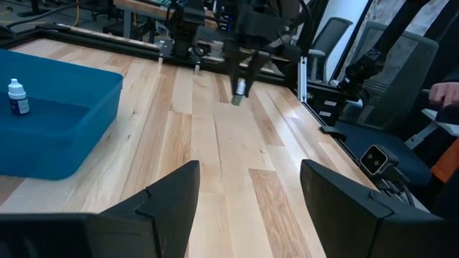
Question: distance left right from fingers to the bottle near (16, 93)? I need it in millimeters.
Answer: Left by 300 mm.

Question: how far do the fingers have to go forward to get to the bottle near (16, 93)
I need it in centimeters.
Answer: 21.2 cm.

